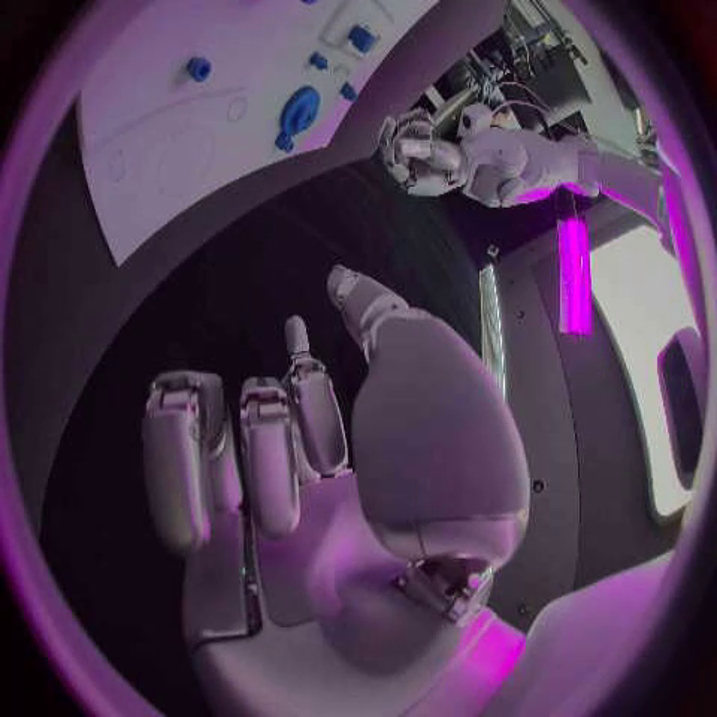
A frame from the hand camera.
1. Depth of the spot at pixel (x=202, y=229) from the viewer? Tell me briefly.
The camera is 211 mm from the spot at pixel (x=202, y=229).
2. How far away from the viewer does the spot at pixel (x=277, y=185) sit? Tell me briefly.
The depth is 308 mm.
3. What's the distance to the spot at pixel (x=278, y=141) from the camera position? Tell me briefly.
It's roughly 196 mm from the lens.
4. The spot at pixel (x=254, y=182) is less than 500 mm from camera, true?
Yes
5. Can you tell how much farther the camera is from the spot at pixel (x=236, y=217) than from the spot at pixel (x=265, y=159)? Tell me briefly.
Depth difference is 57 mm.
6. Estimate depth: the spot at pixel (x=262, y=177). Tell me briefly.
250 mm from the camera.
